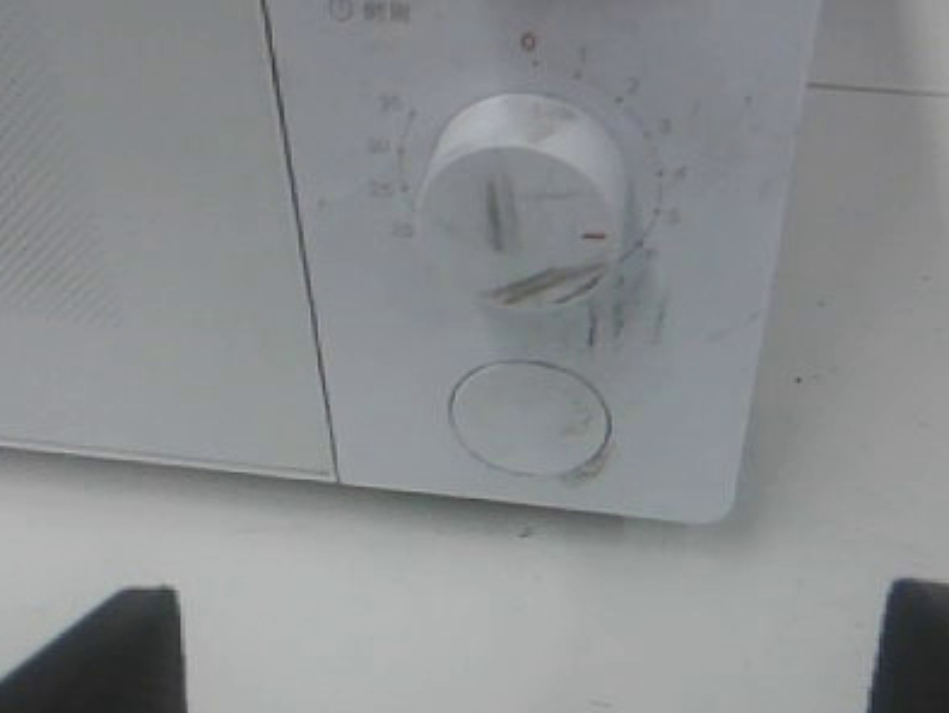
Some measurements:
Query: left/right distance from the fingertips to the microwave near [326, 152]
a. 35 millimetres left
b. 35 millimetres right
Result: a.
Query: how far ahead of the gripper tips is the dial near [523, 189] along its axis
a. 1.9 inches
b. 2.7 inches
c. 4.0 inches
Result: c.
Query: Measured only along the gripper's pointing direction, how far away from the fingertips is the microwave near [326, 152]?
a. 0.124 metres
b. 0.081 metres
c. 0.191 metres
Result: a.
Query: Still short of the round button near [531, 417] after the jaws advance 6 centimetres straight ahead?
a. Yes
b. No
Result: a.
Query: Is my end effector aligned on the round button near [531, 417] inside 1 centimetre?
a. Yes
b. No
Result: b.
